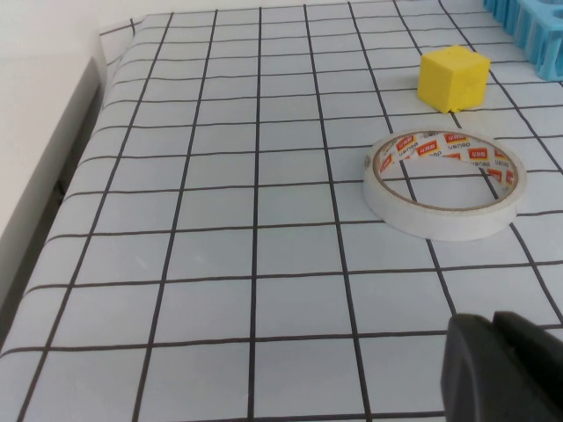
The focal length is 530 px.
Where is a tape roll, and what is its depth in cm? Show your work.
Position in the image: (436, 223)
Edge pixels: (363, 182), (524, 187)
Span in the image = sqrt((524 - 363)**2 + (187 - 182)**2) = 161 px
Physical span ~ 9.3 cm
Distance = focal length * physical span / span in the image = 530 * 9.3 / 161 = 30.6 cm
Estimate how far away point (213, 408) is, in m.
0.235
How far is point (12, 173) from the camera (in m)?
0.459
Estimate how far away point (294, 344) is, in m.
0.259
